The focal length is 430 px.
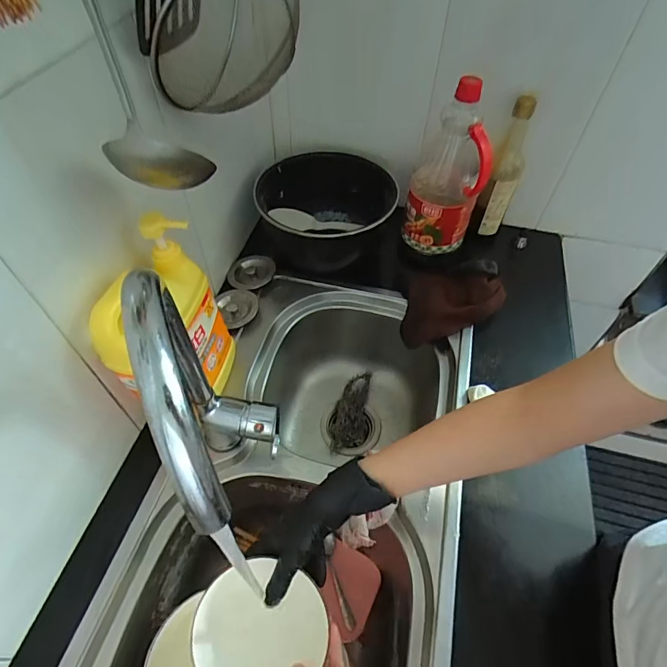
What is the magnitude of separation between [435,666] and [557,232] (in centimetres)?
75.0

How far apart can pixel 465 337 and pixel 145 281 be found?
19.95 inches

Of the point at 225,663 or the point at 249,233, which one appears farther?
the point at 249,233

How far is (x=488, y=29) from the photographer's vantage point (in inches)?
28.53

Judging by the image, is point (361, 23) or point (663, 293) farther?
point (663, 293)

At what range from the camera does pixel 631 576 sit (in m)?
0.389

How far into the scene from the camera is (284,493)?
593 millimetres

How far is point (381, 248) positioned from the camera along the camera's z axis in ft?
2.529

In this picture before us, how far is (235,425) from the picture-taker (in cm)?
49.9

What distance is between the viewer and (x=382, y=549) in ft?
2.095

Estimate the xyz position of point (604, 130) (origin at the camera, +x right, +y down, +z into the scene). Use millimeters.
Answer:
(433, -325, 681)

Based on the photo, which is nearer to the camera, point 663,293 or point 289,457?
point 289,457

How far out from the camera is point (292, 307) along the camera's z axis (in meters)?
0.689

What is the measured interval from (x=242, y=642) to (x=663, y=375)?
441 mm

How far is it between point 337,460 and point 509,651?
356 mm

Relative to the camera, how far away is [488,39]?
0.750 m

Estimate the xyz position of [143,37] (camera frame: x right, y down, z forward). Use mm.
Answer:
(-176, -273, 392)

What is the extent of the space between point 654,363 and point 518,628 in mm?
390

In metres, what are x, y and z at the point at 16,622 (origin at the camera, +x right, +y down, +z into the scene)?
(-0.323, 0.295, 0.433)

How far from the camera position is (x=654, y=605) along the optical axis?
0.349 metres

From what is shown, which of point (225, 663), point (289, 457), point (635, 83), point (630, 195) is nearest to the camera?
point (225, 663)

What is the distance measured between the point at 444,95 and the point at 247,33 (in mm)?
406

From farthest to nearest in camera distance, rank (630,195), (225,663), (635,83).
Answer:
1. (630,195)
2. (635,83)
3. (225,663)
